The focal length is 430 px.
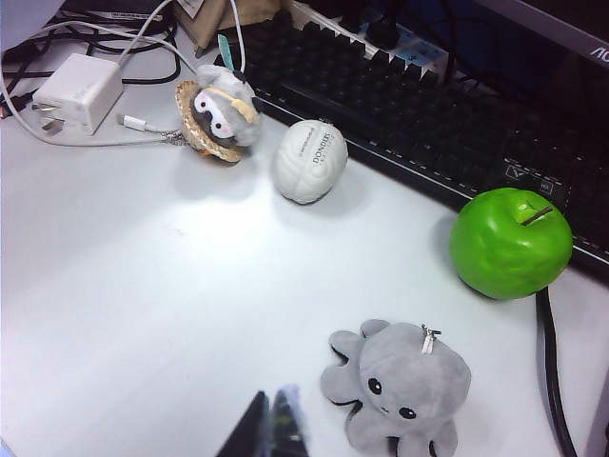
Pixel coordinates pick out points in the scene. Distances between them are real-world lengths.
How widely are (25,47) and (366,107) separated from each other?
0.327 metres

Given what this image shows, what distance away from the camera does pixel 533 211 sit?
1.017 ft

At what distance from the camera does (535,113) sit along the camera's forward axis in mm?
432

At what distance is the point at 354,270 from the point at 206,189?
137 millimetres

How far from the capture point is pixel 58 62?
0.418m

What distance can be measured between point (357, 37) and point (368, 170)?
196 millimetres

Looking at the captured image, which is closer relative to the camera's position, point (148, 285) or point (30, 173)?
point (148, 285)

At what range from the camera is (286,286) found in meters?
0.310

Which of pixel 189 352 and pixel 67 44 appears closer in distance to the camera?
pixel 189 352

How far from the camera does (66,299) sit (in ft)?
0.894

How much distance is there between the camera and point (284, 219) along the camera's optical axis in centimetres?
35.1

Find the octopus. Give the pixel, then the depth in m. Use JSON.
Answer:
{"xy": [402, 389], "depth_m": 0.225}

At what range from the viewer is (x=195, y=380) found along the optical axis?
25.5 cm

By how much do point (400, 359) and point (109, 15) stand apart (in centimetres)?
46.0

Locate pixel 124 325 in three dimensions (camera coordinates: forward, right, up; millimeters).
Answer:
(269, -115, -61)

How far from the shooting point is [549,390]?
0.289 metres

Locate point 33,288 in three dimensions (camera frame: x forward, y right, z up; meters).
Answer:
(0.274, -0.174, -0.038)

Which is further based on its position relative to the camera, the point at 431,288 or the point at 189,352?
the point at 431,288
